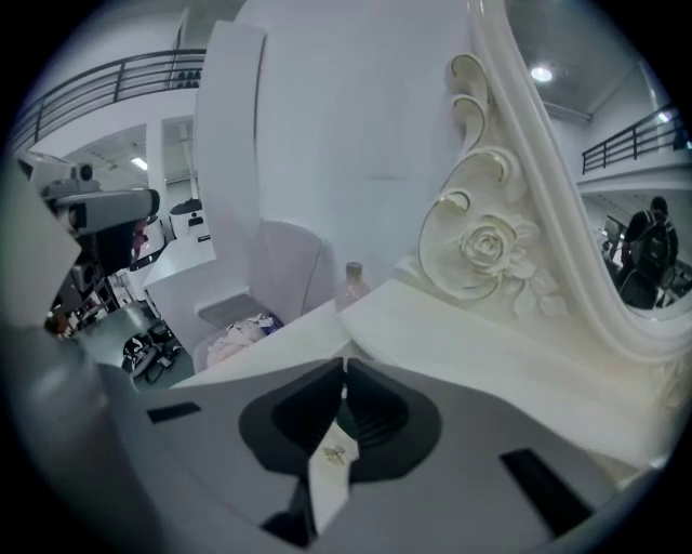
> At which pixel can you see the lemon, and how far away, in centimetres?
This image doesn't seem to have a lemon in it.
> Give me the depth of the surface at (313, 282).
41.8 cm.
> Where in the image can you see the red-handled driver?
I don't see a red-handled driver.
